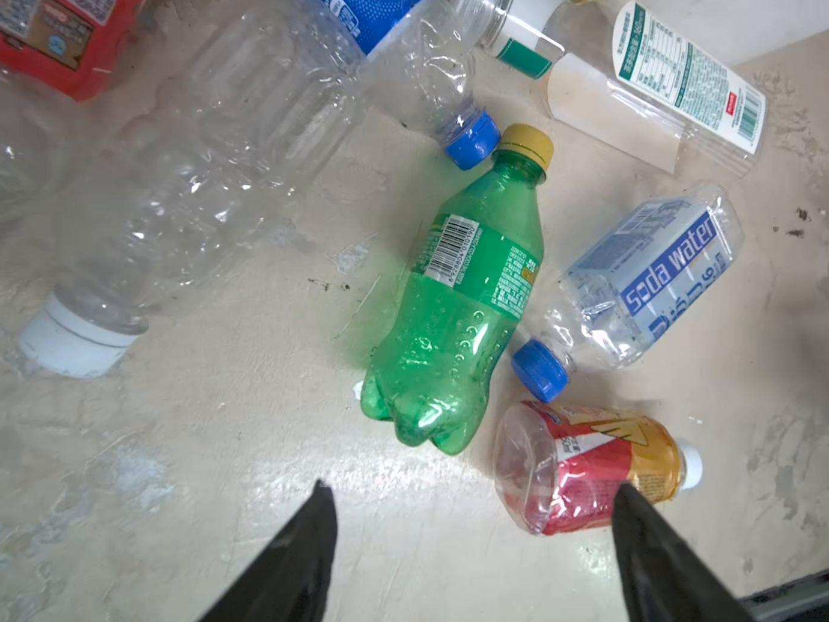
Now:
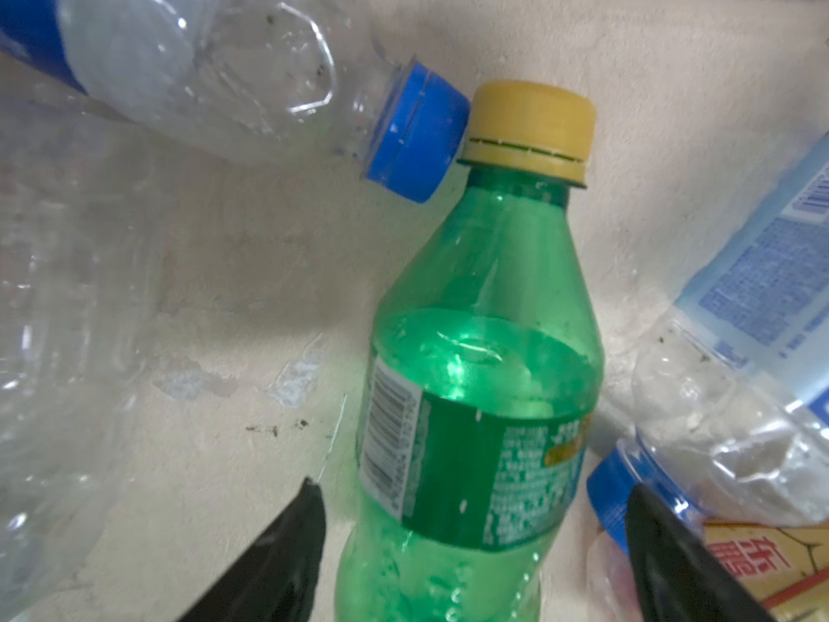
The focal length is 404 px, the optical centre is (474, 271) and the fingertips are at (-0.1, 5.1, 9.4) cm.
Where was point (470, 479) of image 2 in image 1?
[492, 267]
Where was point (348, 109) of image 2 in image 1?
[456, 114]
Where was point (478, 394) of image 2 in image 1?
[502, 230]
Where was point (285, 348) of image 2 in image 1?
[353, 233]
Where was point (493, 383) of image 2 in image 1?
[506, 232]
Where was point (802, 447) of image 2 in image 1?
[617, 314]
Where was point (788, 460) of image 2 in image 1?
[611, 320]
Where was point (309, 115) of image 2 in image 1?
[445, 107]
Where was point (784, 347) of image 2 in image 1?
[613, 269]
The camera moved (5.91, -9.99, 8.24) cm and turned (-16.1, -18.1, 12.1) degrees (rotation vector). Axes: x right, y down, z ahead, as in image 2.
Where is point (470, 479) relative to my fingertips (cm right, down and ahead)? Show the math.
Match in image 1: (492, 267)
Lens distortion: small
Corrected for the turn = (492, 267) rotated by (16.1, 18.1, -12.1) degrees = (616, 127)
Shift in y = 127 − 479 = -352 px
Pixels from centre = 127 − 271 = -144 px
Depth = (focal length × move down − pixels from centre × move ahead) ÷ shift = (404 × (-9.99) − (-144) × 8.24) ÷ (-352) = (-4035.96 − (-1186.56)) ÷ (-352) = -2849.4 ÷ (-352) = 8.1 cm
Right of the camera ≈ -0.1 cm
Down from the camera ≈ 3.9 cm
Offset = (right, down, depth) − fingertips = (-0.1, 3.9, 8.1) − (-0.1, 5.1, 9.4) = (0.0, -1.2, -1.3) cm
Would the fingertips close on that exact spot? maybe
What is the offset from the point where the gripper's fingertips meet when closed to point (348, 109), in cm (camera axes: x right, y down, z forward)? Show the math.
Match in image 1: (456, 114)
Lens distortion: small
Corrected for the turn = (456, 114) rotated by (16.1, 18.1, -12.1) degrees = (541, -49)
Shift in x = 541 − 348 = 193 px
Pixels from centre = 541 − 474 = 67 px
Depth = (focal length × move right − pixels from centre × move ahead) ÷ shift = (404 × 5.91 − 67 × 8.24) ÷ 193 = (2387.64 − 552.08) ÷ 193 = 1835.56 ÷ 193 = 9.5 cm
Right of the camera ≈ -3.0 cm
Down from the camera ≈ -3.6 cm
Offset = (right, down, depth) − fingertips = (-3.0, -3.6, 9.5) − (-0.1, 5.1, 9.4) = (-2.9, -8.7, 0.1) cm
Would the fingertips close on that exact spot? no
